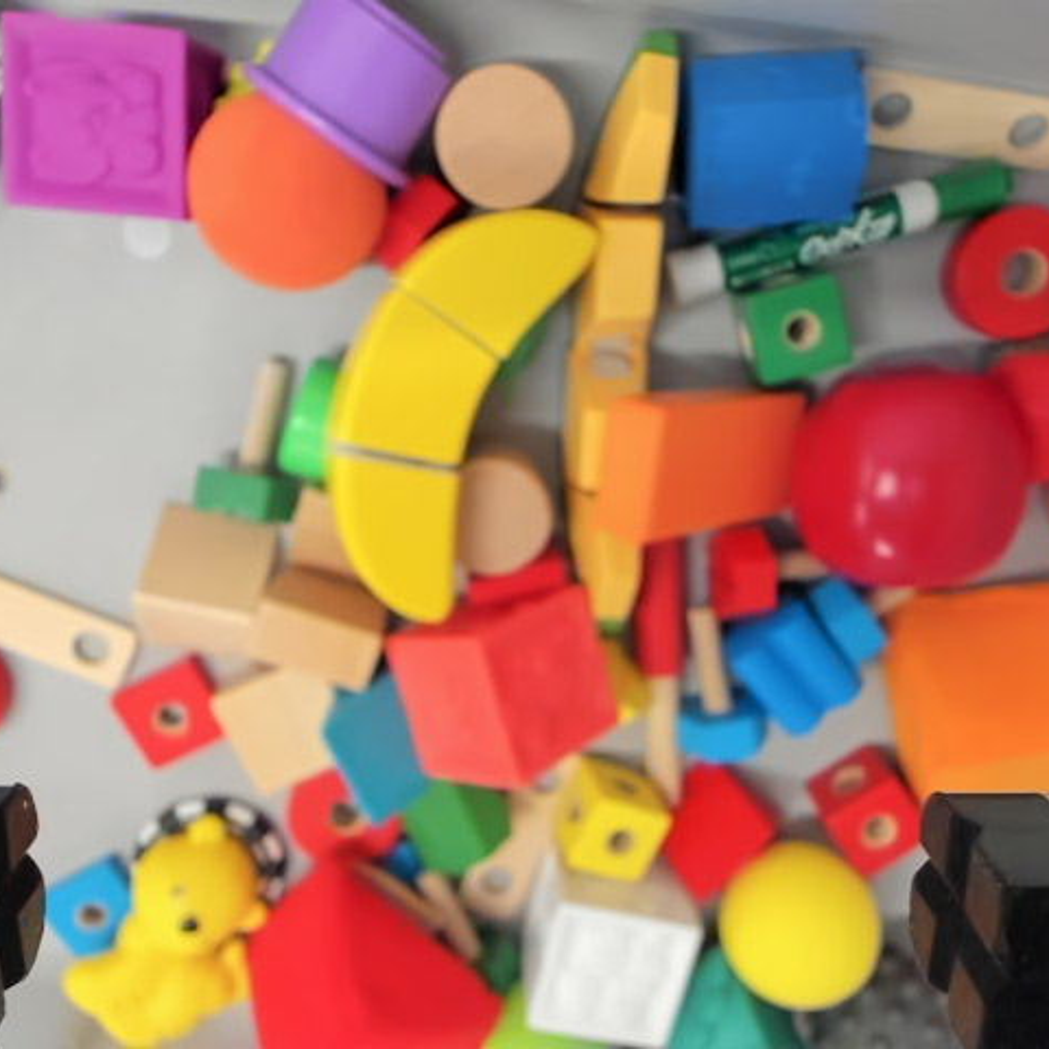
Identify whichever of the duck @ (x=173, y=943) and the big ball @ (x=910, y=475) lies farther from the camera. duck
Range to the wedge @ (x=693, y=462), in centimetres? 37
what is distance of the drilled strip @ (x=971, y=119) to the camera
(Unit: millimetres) 387
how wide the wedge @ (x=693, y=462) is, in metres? 0.05
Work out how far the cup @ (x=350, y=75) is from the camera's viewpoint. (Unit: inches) 13
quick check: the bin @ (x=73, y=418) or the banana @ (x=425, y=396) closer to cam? banana
